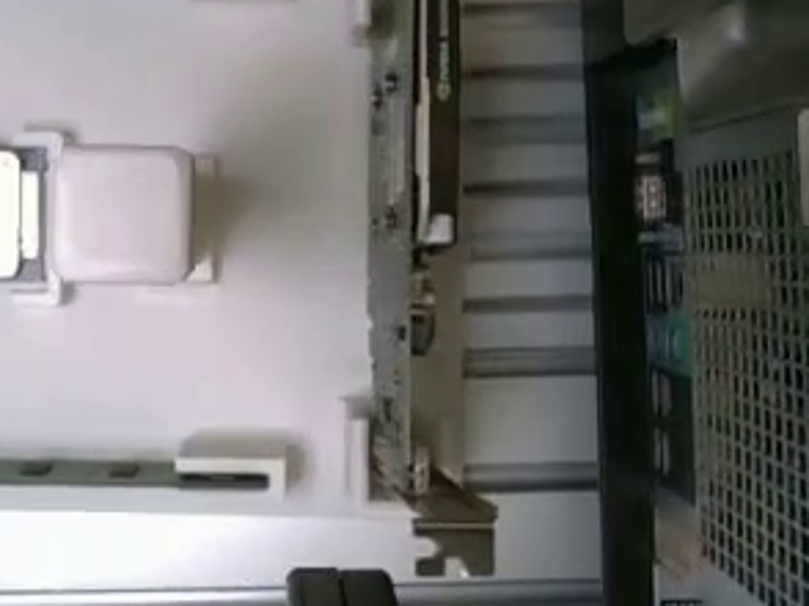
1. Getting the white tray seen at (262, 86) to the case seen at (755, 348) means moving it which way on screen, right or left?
right
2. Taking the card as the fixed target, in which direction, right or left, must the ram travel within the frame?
right
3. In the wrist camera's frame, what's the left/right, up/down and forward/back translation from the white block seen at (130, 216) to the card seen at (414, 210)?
7 cm to the right, 0 cm up and 7 cm forward
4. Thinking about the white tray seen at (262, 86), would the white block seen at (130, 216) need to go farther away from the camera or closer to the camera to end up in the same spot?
farther
